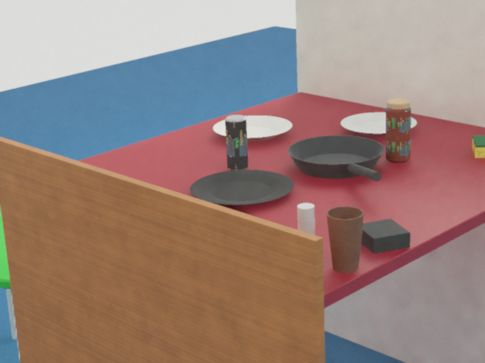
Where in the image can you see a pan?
(337, 155)

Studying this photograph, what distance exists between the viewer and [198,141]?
282.0 cm

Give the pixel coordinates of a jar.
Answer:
[398, 130]

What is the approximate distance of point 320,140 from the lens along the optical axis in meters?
2.661

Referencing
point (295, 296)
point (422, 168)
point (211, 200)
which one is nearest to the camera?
point (295, 296)

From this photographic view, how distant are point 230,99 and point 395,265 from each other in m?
4.538

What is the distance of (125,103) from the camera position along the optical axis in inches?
256.12

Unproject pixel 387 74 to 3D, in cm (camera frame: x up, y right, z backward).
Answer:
(31.6, 42.8, -302.4)

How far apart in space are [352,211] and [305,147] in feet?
2.227

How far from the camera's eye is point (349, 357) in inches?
131.01

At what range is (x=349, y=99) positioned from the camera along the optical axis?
10.344 feet

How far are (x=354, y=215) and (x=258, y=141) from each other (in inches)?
33.63

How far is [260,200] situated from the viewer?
2325mm

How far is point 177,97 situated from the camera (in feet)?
21.695

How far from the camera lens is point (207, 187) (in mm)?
2437

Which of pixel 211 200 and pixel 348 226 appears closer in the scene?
pixel 348 226

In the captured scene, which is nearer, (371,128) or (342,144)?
(342,144)

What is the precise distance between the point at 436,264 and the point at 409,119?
2.284ft

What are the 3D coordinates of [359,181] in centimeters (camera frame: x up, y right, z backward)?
(0.1, 28.1, -245.9)
